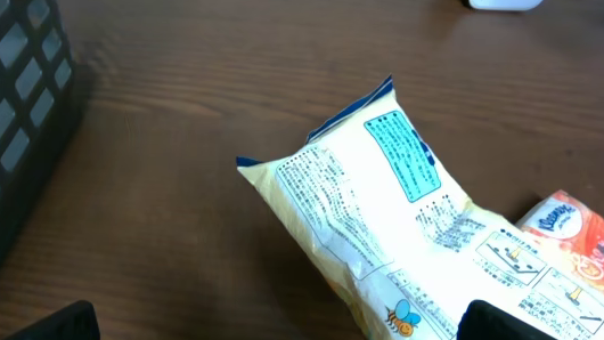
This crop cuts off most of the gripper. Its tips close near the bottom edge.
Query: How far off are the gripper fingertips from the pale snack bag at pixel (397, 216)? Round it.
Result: 14 cm in a straight line.
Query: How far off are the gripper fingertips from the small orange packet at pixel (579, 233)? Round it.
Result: 23 cm in a straight line.
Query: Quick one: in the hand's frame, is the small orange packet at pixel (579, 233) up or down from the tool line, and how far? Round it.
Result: You'd move 5 cm down.
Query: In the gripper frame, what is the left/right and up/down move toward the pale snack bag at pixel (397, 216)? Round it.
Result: Shift 7 cm right and 3 cm down.
